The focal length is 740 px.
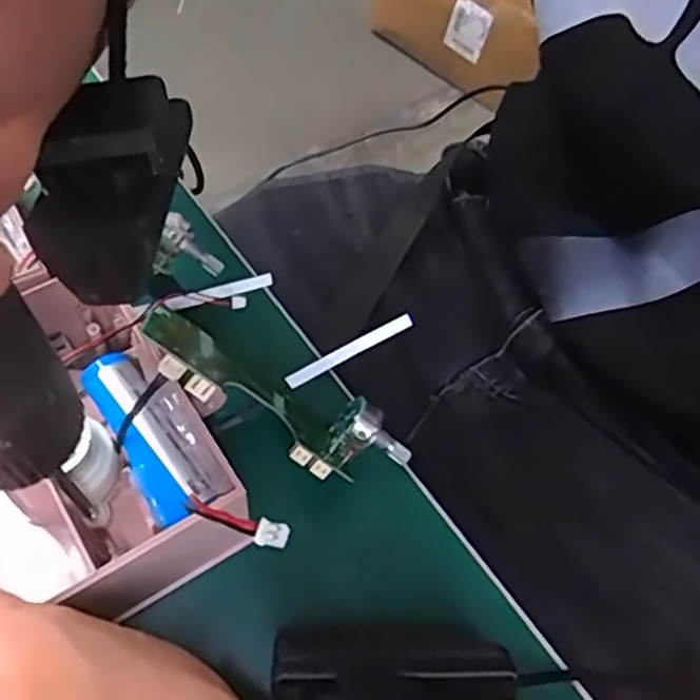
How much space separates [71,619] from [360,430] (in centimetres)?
10.8

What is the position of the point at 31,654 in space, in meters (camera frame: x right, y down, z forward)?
(-0.075, 0.072, 0.176)

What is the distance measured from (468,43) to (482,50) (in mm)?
29

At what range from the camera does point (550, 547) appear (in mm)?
431

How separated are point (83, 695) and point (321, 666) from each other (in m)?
0.069

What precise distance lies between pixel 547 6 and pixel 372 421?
0.175 m

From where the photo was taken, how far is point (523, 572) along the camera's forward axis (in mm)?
427

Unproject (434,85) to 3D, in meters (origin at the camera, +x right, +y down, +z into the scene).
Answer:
(0.157, -0.489, 1.378)

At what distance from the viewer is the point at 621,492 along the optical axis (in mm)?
438

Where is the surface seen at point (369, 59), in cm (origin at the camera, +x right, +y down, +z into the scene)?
(3.9, -57.5, 147.3)

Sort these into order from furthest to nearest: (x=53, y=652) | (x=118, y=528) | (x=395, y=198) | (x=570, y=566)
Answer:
1. (x=395, y=198)
2. (x=570, y=566)
3. (x=118, y=528)
4. (x=53, y=652)

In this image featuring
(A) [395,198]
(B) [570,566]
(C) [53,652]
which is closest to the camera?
(C) [53,652]

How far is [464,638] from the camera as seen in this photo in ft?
0.799

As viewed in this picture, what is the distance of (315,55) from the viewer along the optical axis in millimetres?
1436

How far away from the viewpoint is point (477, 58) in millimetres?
1298

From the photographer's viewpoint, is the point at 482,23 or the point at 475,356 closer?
the point at 475,356

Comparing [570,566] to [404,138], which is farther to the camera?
[404,138]

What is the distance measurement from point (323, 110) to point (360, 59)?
0.396 feet

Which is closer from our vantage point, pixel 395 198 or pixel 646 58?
pixel 646 58

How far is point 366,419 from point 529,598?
21.9 centimetres

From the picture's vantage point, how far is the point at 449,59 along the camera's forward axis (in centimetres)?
136.4

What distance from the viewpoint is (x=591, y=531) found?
1.413 ft

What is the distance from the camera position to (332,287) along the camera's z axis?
0.476 m
